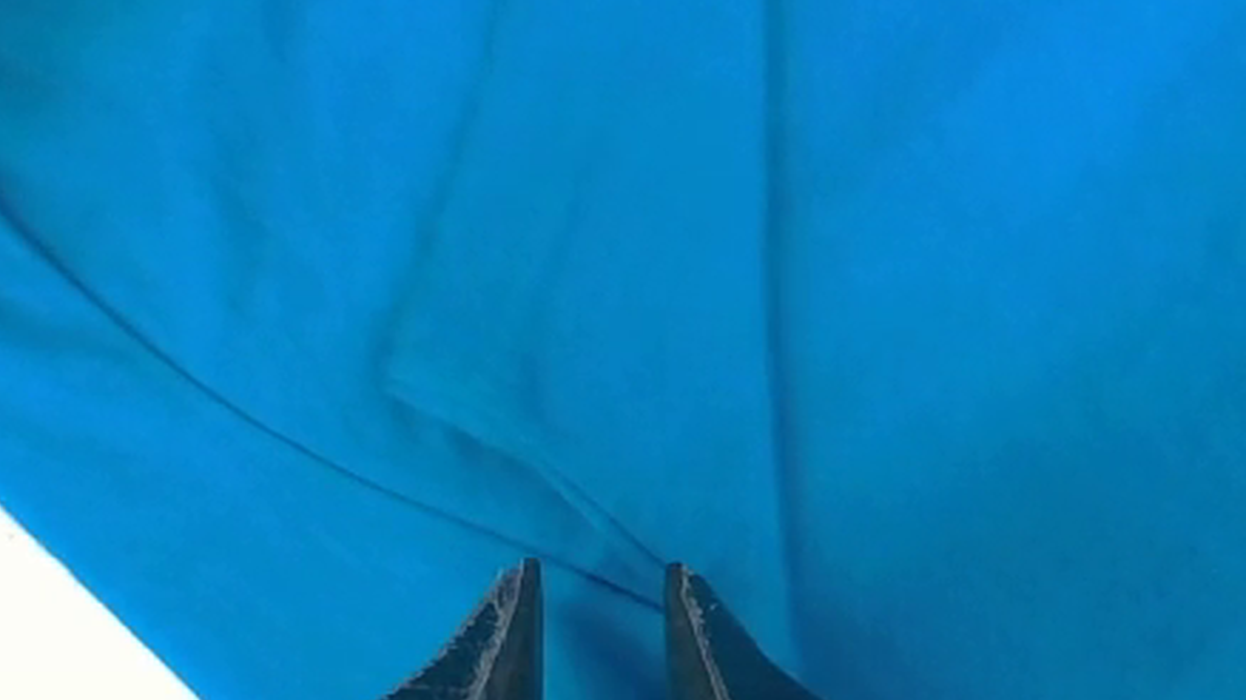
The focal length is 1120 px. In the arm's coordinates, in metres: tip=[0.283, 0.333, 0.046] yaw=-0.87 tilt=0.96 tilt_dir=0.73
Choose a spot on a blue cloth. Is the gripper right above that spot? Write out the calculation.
Blue cloth: at (945, 203)
Spot straight below the gripper: (609, 594)
Gap right in the image ≈ 0.055 m
Gap up in the image ≈ 0.062 m
Image right, in the arm's axes = (cos(yaw), sin(yaw)) = (cos(-0.87), sin(-0.87)) = (0.645, -0.764)
Image up, in the arm's axes = (-sin(yaw), cos(yaw)) = (0.764, 0.645)
Move = gap right · image right + gap up · image up = 0.055 · (0.645, -0.764) + 0.062 · (0.764, 0.645) = (0.083, -0.002) m
New position = tip + move = (0.283, 0.333) + (0.083, -0.002) = (0.366, 0.331) m
Distance to move = √(0.083² + (-0.002)²) = 0.083 m
Lined up (within 0.02 m)? 0.083 ≥ 0.02, so no
